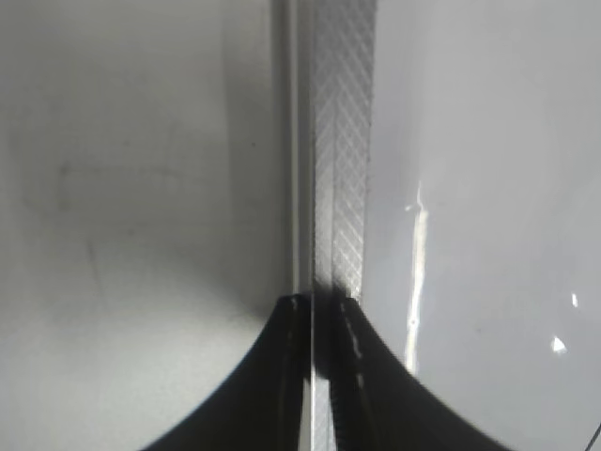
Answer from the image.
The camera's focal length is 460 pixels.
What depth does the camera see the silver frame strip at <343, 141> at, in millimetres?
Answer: ~112 mm
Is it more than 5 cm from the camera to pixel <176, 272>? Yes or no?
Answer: Yes
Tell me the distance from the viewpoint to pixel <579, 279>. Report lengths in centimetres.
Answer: ~16.6 cm
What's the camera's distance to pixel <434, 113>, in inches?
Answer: ~4.8 in
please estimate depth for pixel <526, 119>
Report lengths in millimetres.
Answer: ~134 mm
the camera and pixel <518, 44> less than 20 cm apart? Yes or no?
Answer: Yes
